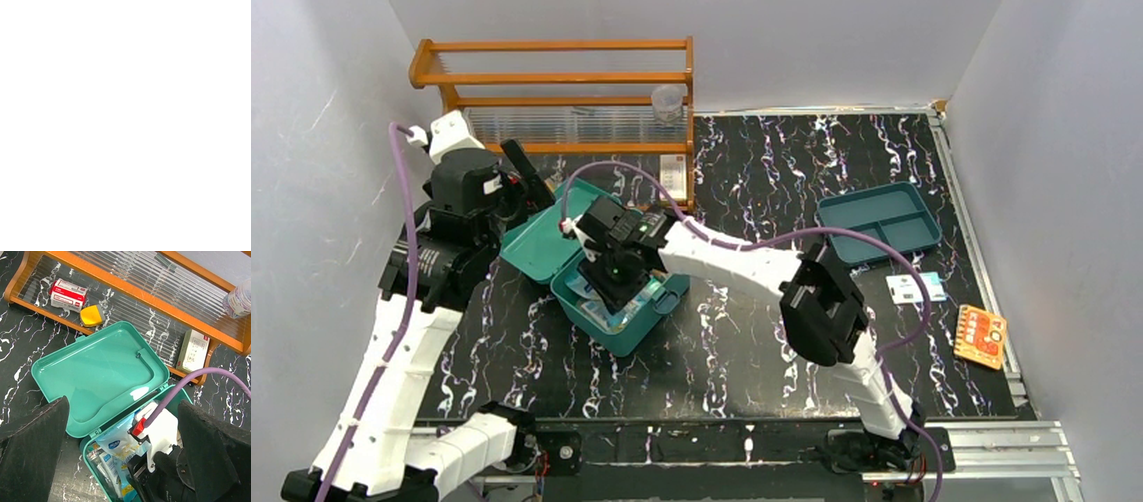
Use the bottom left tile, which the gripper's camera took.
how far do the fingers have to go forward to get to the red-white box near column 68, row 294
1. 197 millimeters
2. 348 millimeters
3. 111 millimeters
2
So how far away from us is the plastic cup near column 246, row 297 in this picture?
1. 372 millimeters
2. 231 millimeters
1
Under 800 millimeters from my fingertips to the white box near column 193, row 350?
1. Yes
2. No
1
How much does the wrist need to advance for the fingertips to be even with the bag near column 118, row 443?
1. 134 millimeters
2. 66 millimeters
2
